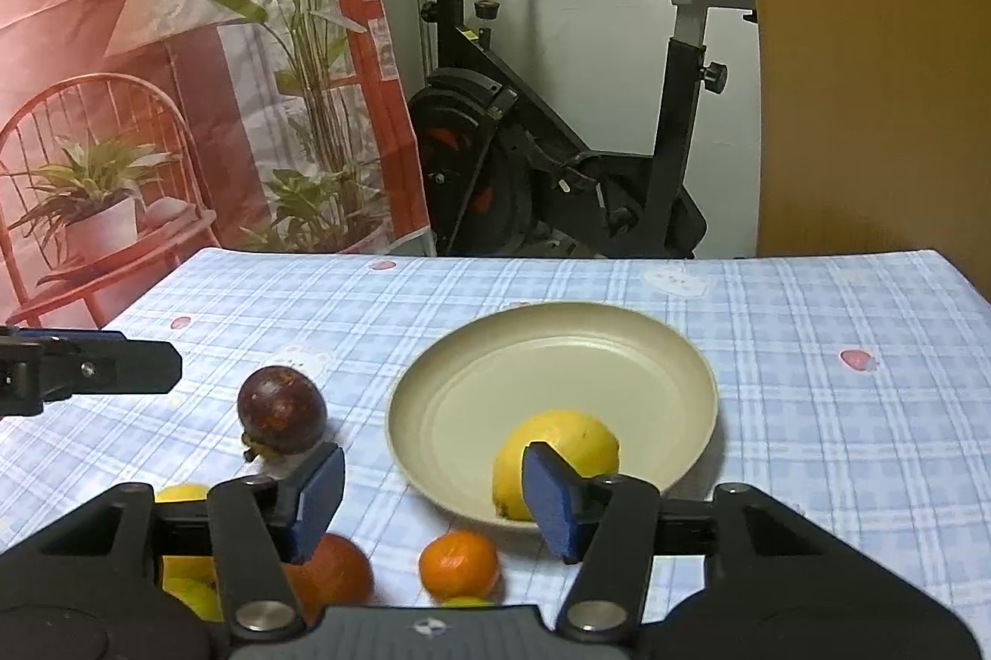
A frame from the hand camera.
> How wide do my fingers need to spread to hold the dark purple mangosteen @ (281, 411)?
2.1 inches
> What distance is the red fruit @ (336, 572) from the camera at?
8.6 inches
> Depth comparison between the beige plate @ (676, 346) and the orange @ (459, 565): which is farther?
the beige plate
> what depth is the dark purple mangosteen @ (281, 411) at
12.8 inches
> Quick one: depth of the table @ (850, 421)?
10.5 inches
